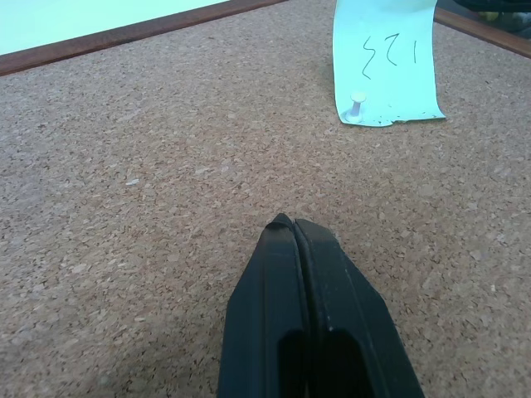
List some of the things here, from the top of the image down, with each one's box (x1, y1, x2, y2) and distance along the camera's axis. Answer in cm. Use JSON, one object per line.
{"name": "light green paper note", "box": [334, 0, 445, 127], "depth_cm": 15.3}
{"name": "white push pin", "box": [345, 92, 366, 123], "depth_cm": 14.5}

